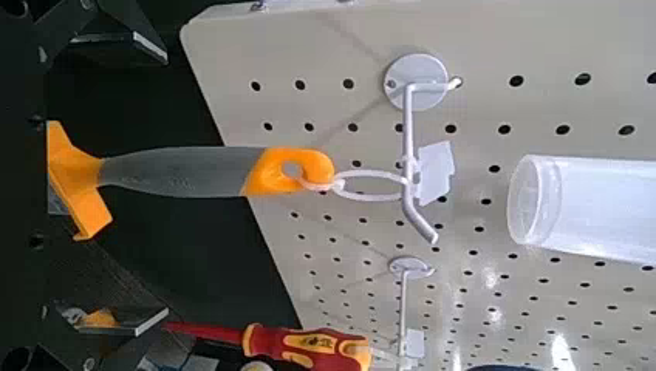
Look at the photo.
Query: Does the peg hook at <410, 147> sit beyond the 0.07 m mark from the camera?
Result: Yes
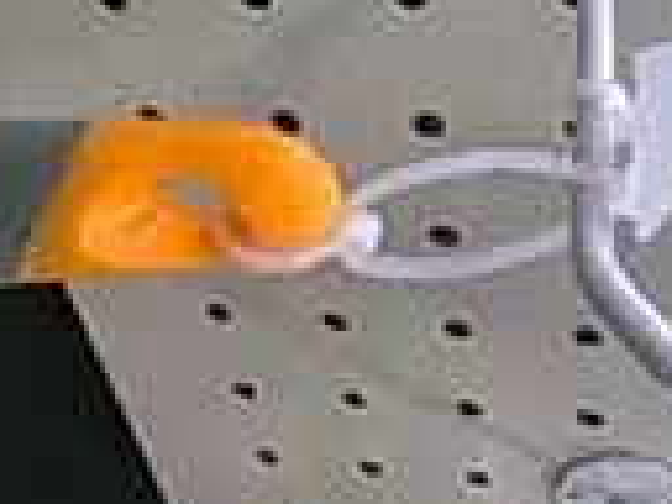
Query: Does pixel <238, 349> sit beyond the 0.1 m mark from the camera?
Result: Yes
